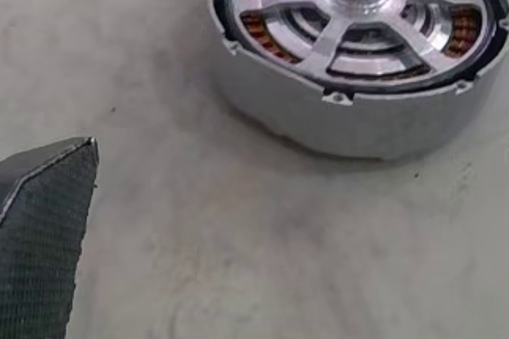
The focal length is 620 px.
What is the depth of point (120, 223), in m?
0.160
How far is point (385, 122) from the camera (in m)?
0.167
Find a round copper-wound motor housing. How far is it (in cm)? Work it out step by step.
Pixel: (366, 38)
Edges: (216, 29), (505, 49)
Size in pixels = √((505 - 216)² + (49 - 29)²) = 290 px
True size ≈ 8.7 cm
Distance = focal length · true size / size in pixels = 620 · 8.7 / 290 = 18.6 cm
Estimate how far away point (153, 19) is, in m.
0.221
